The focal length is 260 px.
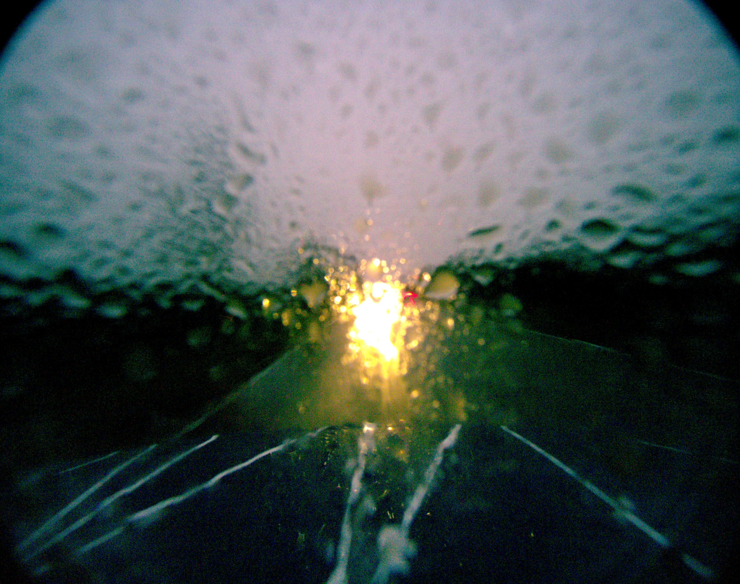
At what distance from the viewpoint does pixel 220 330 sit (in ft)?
33.2

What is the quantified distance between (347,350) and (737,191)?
1329 cm

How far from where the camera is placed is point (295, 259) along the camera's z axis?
2740cm

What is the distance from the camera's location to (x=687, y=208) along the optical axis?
31.2 ft

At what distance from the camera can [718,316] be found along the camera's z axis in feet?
24.0

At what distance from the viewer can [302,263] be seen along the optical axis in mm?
27199

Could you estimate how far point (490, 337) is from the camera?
29.7 feet

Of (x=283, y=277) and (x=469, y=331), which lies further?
(x=283, y=277)

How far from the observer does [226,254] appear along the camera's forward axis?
1026 centimetres

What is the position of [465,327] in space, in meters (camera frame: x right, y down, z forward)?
(4.13, 1.42, 11.37)

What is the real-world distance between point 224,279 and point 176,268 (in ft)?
4.91

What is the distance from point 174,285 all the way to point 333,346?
231 inches

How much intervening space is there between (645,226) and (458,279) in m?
22.9

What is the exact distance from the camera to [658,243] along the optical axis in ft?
39.0

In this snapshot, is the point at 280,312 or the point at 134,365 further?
the point at 280,312

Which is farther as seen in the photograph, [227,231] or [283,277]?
[283,277]

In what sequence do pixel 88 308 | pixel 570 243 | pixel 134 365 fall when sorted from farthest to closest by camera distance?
pixel 88 308, pixel 570 243, pixel 134 365

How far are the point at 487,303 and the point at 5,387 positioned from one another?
76.3 feet

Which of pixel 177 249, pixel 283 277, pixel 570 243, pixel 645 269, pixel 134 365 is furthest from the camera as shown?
pixel 283 277

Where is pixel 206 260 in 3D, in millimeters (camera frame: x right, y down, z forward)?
(-6214, -1306, 9774)

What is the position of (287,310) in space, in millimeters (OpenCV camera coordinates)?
(-5576, 1055, 17360)

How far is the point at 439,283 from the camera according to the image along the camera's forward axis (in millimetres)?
40914

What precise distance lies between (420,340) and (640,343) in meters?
6.58
